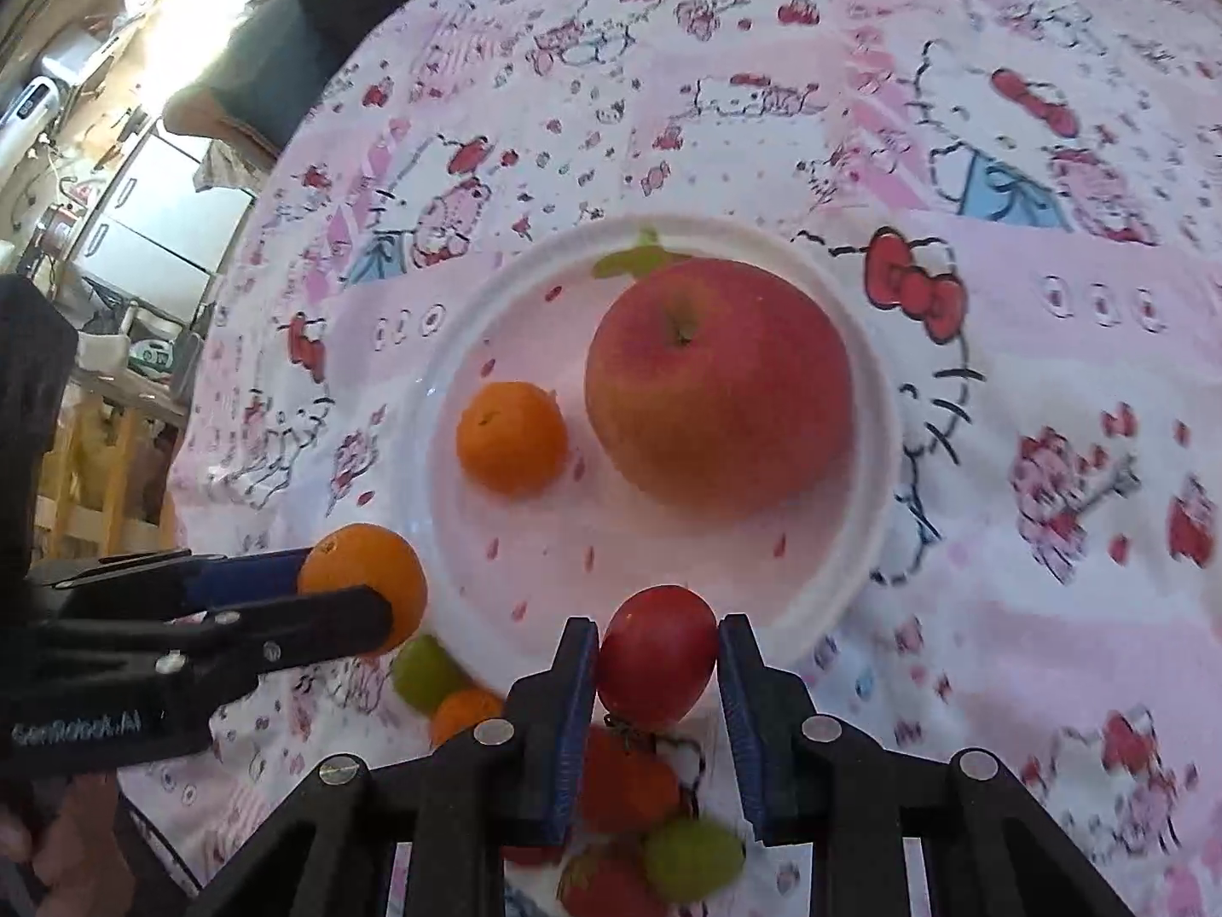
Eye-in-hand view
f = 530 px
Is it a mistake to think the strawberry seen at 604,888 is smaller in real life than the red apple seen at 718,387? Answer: no
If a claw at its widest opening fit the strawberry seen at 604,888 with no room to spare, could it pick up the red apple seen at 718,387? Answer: no
